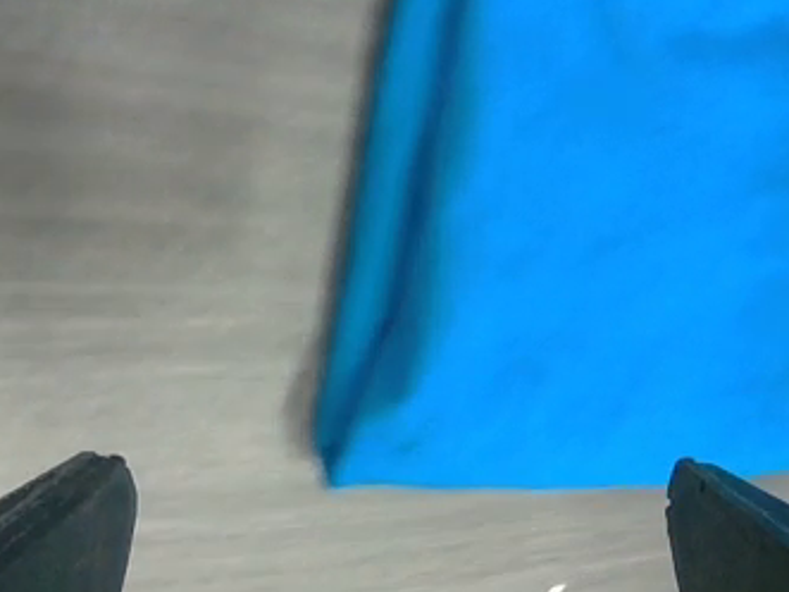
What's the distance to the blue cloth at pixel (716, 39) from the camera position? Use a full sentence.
The blue cloth lies at roughly 228 millimeters from the camera.
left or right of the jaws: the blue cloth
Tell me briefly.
The blue cloth is positioned to the gripper's right.
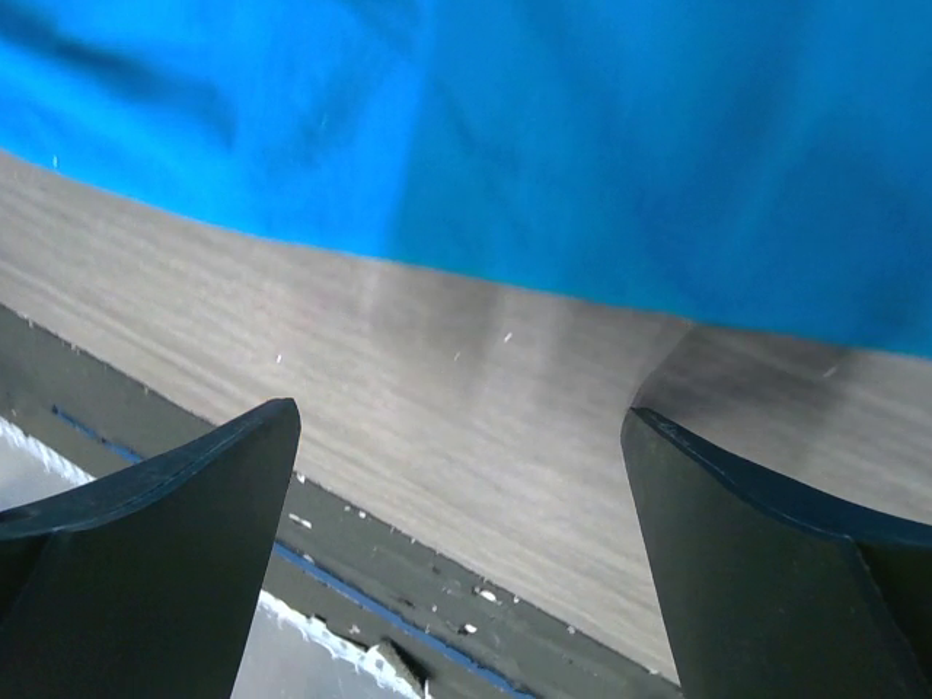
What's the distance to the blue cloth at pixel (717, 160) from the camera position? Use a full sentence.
The blue cloth lies at roughly 109 millimeters from the camera.
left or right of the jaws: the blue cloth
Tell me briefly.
The blue cloth is positioned to the gripper's right.
